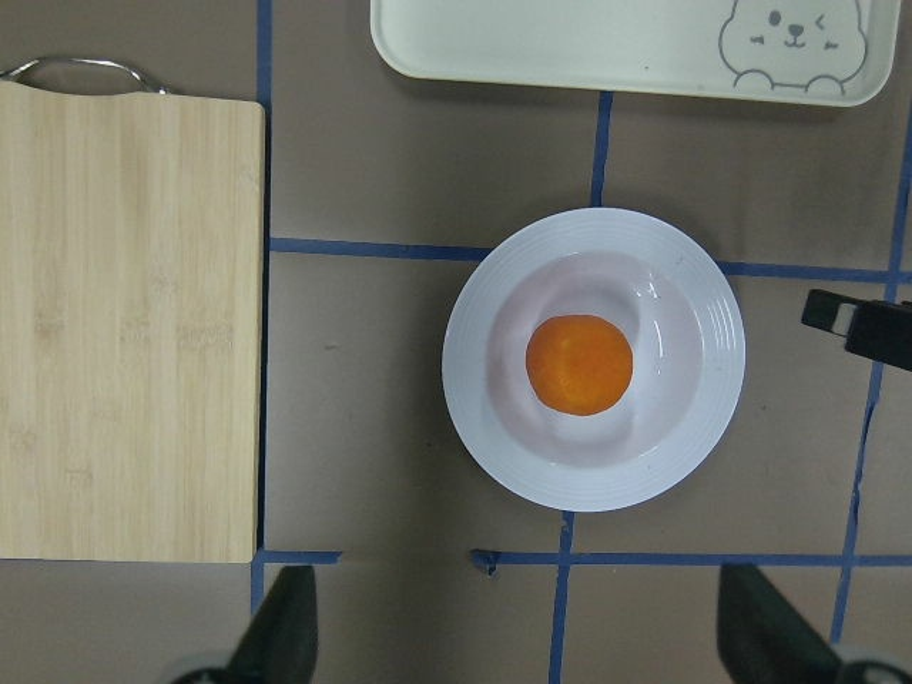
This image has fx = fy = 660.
Quick one: fingertip distance to the orange at pixel (577, 355), in cm? Round it.
Answer:
29 centimetres
How should the TCP move, along its own three axes, to reach the round plate at pixel (622, 267), in cm? Round it.
Answer:
10 centimetres to the right, 8 centimetres up, 33 centimetres forward
